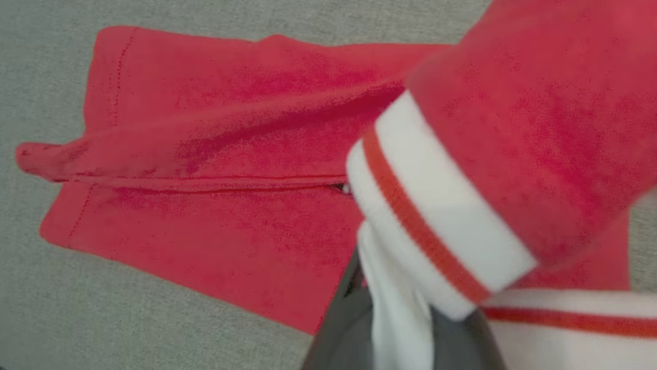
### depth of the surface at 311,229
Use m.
~0.208 meters

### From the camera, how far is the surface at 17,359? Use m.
~0.275 meters

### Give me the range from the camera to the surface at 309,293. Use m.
~0.205 meters

